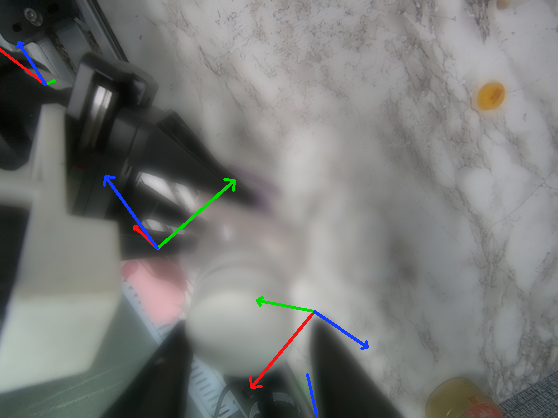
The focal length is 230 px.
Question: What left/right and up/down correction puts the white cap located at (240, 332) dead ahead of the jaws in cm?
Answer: left by 0.6 and up by 1.1

